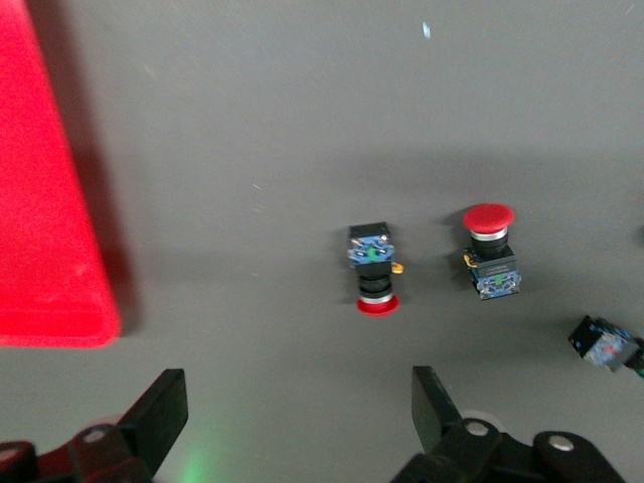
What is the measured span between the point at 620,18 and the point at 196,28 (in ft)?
0.961

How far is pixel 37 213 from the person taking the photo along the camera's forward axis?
349mm

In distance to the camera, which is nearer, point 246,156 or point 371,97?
point 371,97

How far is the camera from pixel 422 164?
314mm

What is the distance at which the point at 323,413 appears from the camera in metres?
0.444

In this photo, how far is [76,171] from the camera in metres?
0.328

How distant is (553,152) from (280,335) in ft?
0.967

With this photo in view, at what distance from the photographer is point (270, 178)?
0.325 meters

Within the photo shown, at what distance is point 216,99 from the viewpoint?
0.980ft

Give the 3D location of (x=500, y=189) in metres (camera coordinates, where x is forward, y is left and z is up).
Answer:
(0.320, -0.144, 0.046)

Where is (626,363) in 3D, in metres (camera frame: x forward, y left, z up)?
(0.352, -0.274, -0.107)

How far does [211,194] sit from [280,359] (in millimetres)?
188

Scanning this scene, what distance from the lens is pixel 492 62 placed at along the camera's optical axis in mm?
279

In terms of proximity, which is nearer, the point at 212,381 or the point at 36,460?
the point at 36,460

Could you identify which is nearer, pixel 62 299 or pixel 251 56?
pixel 251 56

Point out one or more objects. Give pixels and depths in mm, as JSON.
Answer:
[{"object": "red tray", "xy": [41, 200], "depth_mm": 343}]

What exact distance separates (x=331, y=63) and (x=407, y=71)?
2.19 inches

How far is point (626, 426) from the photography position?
0.427 meters
